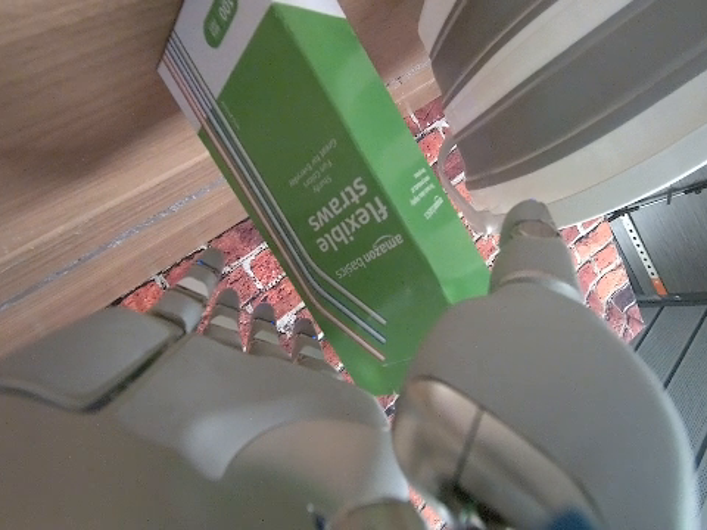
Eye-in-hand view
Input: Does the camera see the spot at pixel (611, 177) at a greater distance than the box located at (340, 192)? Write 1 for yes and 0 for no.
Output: 1
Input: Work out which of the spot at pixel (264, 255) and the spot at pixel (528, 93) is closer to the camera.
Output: spot at pixel (528, 93)
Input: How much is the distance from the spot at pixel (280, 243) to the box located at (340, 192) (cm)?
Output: 4.8
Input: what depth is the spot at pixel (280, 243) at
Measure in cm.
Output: 17.2
